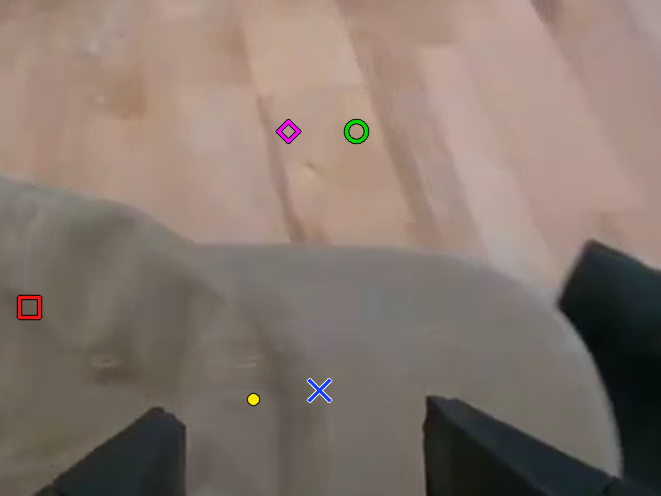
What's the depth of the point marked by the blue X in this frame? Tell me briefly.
Roughly 0.174 m.
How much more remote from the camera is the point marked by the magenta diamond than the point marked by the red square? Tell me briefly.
Around 0.094 m deeper.
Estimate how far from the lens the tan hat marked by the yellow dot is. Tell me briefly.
Around 0.170 m.
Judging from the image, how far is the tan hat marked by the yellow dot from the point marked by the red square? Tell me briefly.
Around 0.069 m, point to point.
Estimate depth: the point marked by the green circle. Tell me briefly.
That's 0.275 m.
